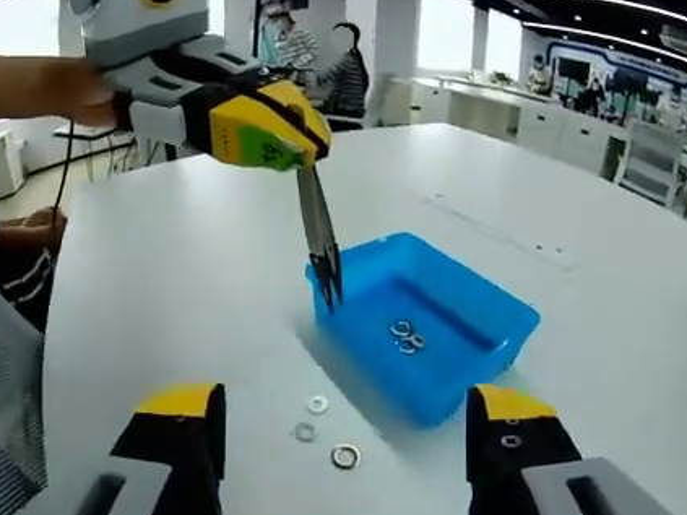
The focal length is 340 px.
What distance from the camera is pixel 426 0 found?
13.644ft

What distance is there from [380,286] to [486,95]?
10.276 feet

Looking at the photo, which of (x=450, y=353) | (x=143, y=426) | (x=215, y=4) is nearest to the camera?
(x=143, y=426)

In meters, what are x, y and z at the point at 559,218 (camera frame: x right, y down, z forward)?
(0.375, -0.062, 0.509)

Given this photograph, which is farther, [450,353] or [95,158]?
[95,158]

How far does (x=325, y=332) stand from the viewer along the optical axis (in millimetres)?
298

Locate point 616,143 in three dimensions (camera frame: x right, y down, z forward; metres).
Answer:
(1.998, -0.793, 1.820)

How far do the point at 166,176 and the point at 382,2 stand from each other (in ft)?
13.556

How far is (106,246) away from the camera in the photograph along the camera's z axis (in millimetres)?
401

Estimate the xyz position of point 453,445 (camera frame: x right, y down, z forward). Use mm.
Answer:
(74, 130, 201)

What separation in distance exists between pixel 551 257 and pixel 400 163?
0.402 m

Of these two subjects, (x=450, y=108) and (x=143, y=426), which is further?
(x=450, y=108)

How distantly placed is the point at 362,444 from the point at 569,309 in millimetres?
265

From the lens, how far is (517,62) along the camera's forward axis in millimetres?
5374

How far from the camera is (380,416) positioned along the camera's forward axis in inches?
8.88

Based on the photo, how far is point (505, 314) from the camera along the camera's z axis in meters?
0.261

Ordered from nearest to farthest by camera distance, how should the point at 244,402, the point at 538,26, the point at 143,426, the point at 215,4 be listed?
the point at 143,426 → the point at 244,402 → the point at 215,4 → the point at 538,26

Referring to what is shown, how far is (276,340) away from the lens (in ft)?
0.938

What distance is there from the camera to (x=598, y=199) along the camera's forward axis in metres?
0.612

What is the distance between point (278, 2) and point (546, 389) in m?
2.120

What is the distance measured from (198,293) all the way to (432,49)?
18.612ft

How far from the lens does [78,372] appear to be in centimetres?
22.5
